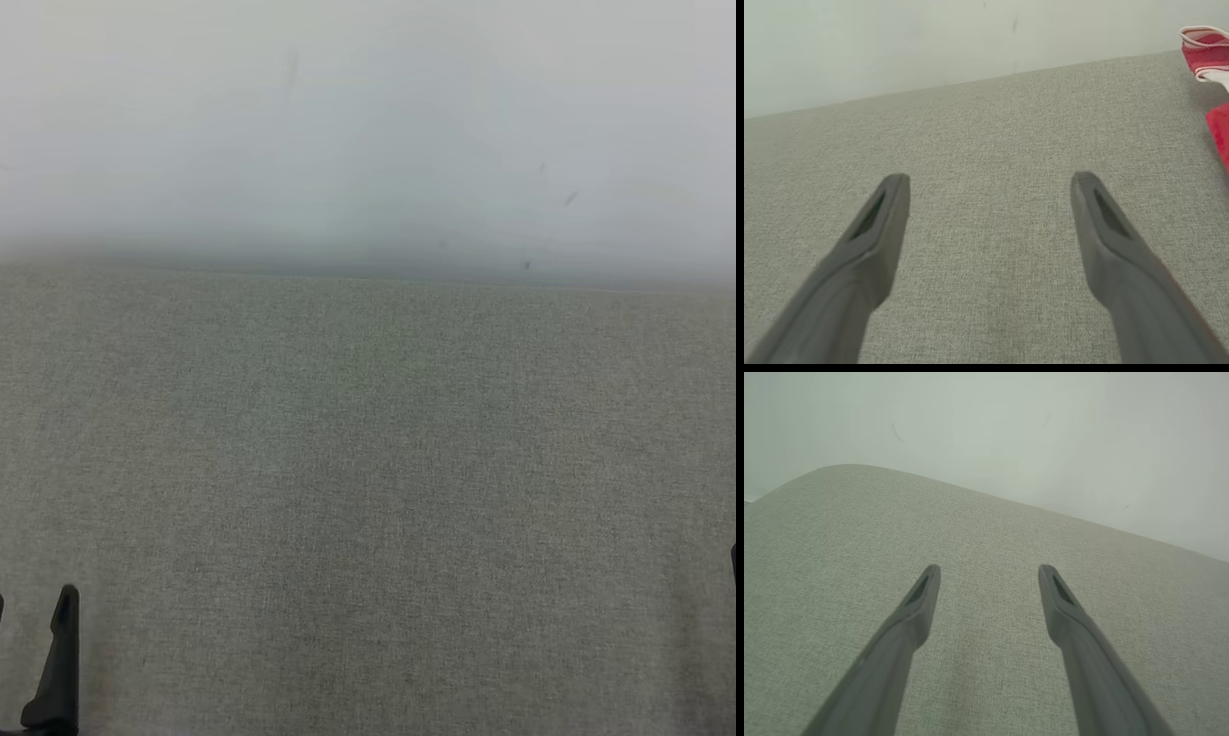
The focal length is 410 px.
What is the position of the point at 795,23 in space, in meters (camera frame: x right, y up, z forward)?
(-0.267, 0.221, 0.557)

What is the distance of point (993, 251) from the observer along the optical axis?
21.9cm

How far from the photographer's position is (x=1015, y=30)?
51.9 cm

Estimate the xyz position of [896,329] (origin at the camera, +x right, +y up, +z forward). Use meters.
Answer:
(-0.042, -0.070, 0.201)

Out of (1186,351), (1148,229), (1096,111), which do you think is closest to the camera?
(1186,351)

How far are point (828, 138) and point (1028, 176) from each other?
0.20 m

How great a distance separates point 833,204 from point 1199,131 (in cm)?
24.5

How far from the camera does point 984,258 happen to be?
0.22m

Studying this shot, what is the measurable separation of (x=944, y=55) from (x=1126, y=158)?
378 mm

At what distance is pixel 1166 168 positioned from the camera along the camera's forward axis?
0.768 feet

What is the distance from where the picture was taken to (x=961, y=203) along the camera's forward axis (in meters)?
0.25

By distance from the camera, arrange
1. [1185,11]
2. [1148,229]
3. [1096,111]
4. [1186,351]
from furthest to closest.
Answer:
[1185,11]
[1096,111]
[1148,229]
[1186,351]

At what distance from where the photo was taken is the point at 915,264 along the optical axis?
0.743ft

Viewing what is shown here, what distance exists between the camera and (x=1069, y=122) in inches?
11.50

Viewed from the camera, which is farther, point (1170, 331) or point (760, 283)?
point (760, 283)

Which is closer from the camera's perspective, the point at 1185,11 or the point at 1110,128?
the point at 1110,128

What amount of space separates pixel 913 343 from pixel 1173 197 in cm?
15.0

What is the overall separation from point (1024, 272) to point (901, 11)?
436mm

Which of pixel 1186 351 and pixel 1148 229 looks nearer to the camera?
pixel 1186 351

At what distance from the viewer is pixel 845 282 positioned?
0.08 m

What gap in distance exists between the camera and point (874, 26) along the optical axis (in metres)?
0.54

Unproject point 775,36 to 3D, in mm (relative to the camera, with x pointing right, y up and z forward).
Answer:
(-303, 209, 575)

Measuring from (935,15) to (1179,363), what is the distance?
52.9 centimetres
